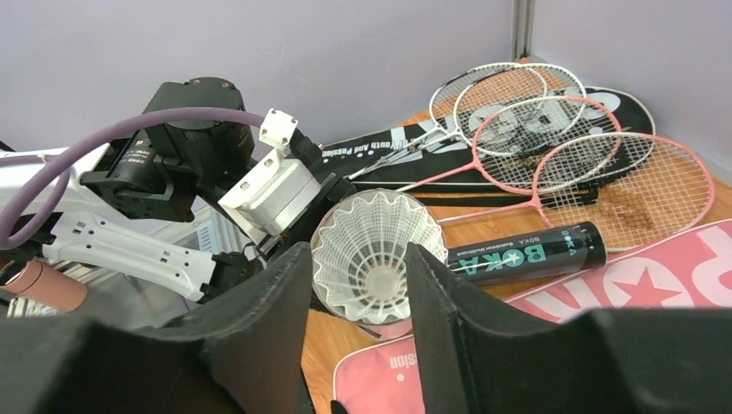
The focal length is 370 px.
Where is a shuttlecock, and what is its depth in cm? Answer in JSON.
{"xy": [380, 220], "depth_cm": 18.9}
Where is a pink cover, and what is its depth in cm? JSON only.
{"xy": [672, 273], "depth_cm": 49.5}
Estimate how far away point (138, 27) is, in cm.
55.9
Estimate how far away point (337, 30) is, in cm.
68.3
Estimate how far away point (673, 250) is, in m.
0.507
